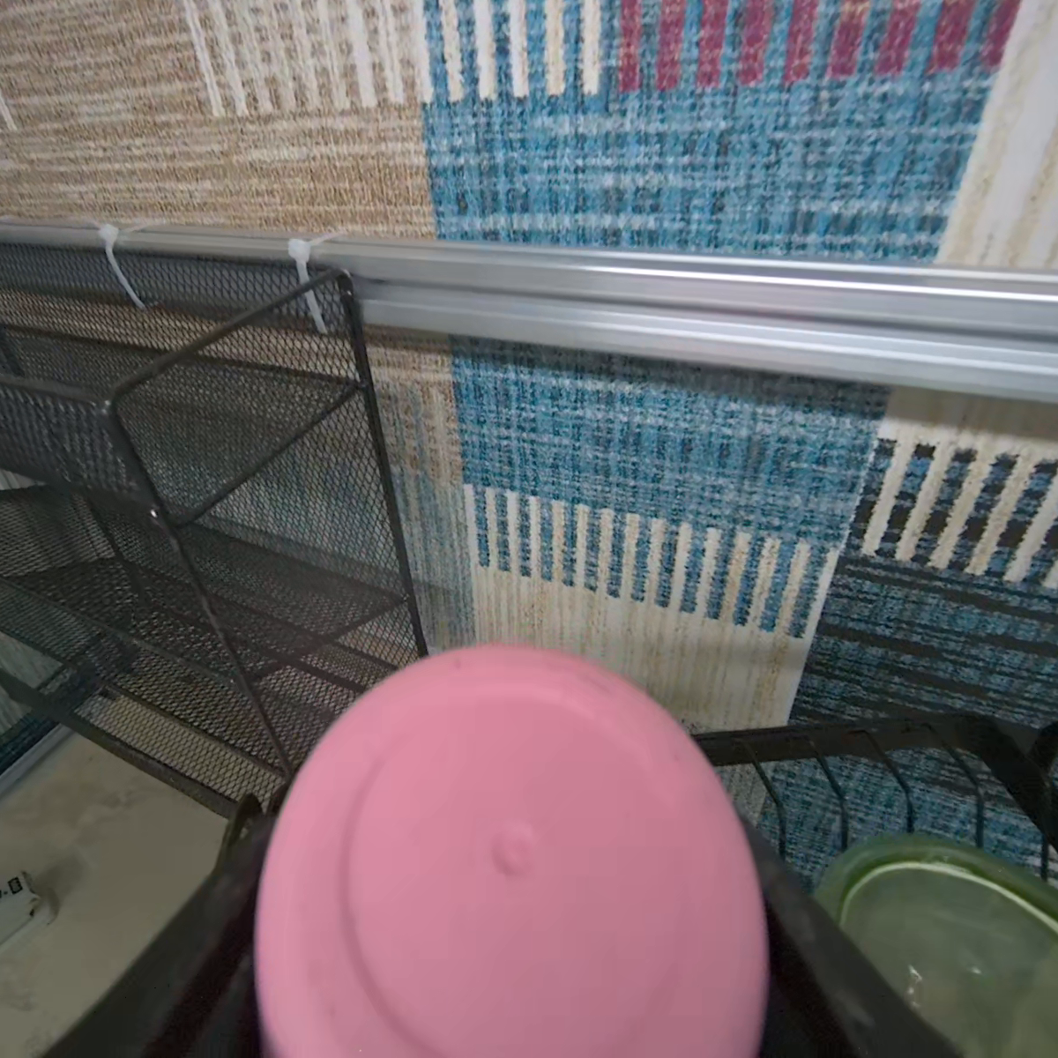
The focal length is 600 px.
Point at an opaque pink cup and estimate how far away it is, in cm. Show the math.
Location: (513, 897)
Endpoints: (268, 852), (748, 852)
Size in the image = 748 - 268 = 480 px
Physical size ≈ 6.0 cm
Distance = focal length · physical size / size in the image = 600 · 6.0 / 480 = 7.5 cm
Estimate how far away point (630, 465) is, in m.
0.330
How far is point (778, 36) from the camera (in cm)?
21.0
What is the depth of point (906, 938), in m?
0.133
